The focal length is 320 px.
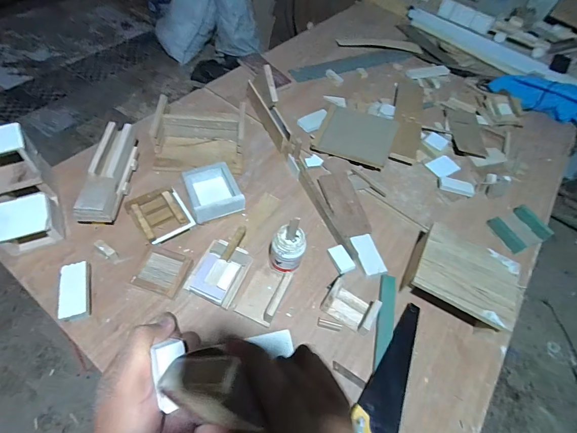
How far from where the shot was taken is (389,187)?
98.5cm

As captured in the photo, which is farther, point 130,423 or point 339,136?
point 339,136

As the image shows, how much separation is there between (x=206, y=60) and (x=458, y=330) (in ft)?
7.785

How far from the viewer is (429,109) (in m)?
1.224

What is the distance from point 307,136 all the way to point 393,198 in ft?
1.152

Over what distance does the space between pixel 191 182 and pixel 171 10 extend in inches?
83.46

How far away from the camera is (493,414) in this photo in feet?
4.472

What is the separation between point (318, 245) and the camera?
87.0cm

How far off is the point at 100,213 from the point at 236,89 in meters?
0.661

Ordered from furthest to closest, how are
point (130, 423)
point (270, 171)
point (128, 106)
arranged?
point (128, 106), point (270, 171), point (130, 423)

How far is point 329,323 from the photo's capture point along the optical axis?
73.4cm

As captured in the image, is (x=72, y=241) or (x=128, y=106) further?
(x=128, y=106)

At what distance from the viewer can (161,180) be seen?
910 mm

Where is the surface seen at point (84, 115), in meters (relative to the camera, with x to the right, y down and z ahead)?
(-1.271, -0.628, 1.983)

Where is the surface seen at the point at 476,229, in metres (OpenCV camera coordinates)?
(0.551, 0.039, 0.937)

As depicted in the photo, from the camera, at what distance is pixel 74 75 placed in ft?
7.229

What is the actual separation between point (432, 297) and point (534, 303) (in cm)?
149.0

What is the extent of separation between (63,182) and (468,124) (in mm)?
1332

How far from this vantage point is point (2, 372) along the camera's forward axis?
1.196m

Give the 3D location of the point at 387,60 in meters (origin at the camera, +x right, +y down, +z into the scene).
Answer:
(0.434, -0.682, 1.396)

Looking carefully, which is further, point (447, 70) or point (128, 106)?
point (128, 106)

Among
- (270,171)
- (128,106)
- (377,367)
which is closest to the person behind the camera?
(377,367)

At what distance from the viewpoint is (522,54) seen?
1448mm
